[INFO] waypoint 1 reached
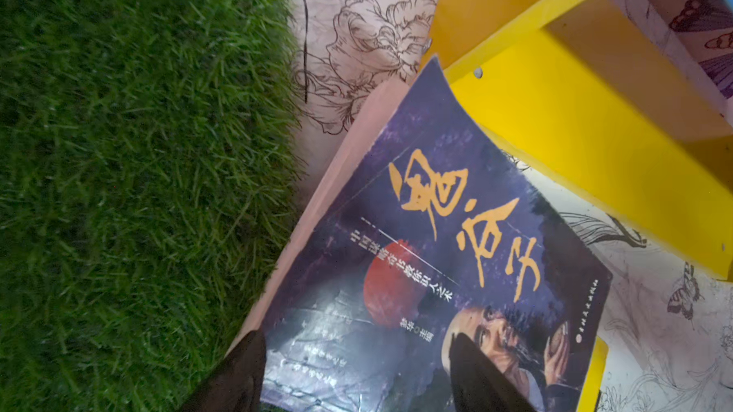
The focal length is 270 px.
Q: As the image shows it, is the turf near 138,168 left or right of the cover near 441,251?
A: Left.
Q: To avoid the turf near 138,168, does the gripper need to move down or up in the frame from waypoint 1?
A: Down.
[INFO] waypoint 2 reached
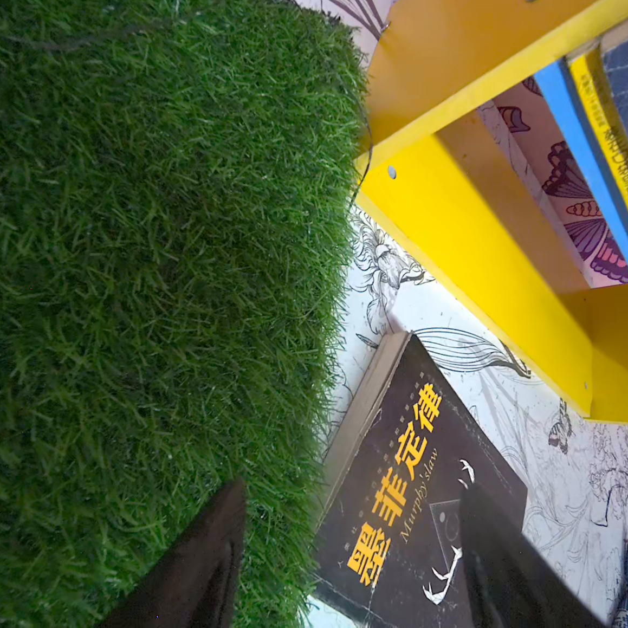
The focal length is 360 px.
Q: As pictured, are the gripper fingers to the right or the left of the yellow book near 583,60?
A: Left.
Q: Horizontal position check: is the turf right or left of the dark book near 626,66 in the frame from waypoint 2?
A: Left.
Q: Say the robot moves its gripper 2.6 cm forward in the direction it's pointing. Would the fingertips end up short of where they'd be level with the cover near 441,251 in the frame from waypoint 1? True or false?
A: True.
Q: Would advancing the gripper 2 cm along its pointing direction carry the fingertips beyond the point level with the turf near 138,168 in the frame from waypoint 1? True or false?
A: False.
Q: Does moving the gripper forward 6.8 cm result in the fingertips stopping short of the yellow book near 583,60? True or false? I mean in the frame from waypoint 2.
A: True.
